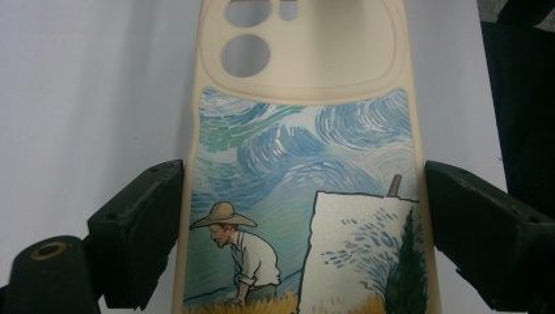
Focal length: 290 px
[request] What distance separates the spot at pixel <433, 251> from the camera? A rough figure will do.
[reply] Around 8 cm.
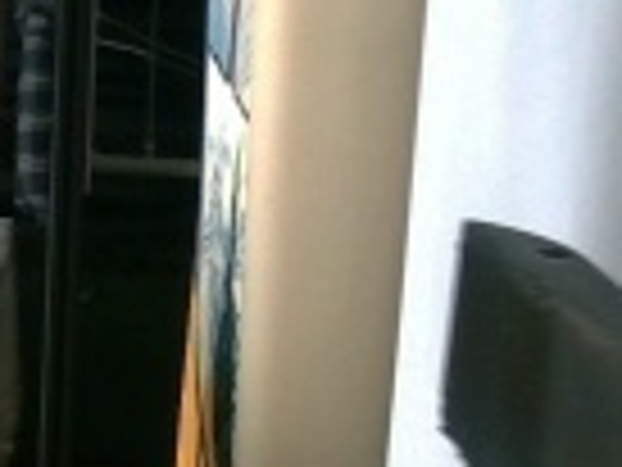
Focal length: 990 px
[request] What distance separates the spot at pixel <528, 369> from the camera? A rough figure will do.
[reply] Around 10 cm.
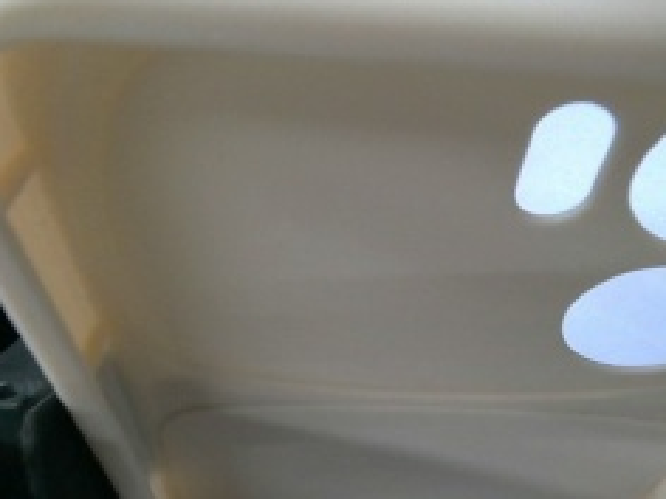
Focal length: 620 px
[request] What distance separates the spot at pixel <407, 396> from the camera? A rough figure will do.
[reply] Around 9 cm.
